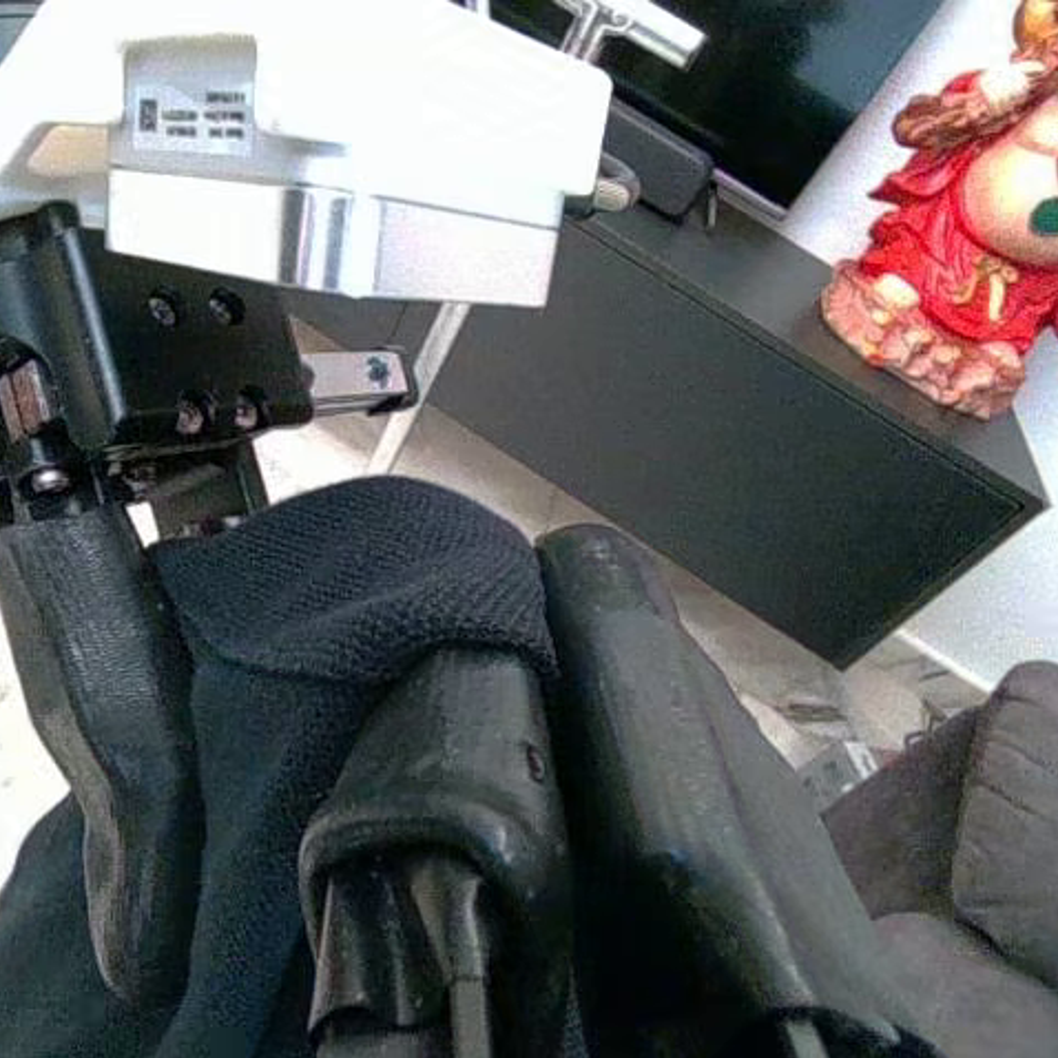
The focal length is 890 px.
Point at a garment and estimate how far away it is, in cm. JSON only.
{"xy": [926, 244], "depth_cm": 103.7}
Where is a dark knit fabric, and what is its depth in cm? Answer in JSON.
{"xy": [317, 603], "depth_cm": 8.1}
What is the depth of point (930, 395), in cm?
104.4
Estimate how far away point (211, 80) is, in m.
0.08
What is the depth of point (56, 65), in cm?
9.1
